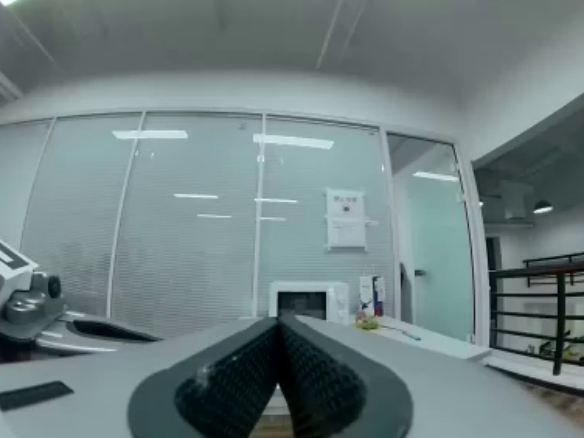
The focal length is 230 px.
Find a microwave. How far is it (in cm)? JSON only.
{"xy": [314, 298], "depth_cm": 120.4}
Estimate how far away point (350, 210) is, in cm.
180.0
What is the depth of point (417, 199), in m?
2.221
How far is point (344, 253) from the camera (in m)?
1.711
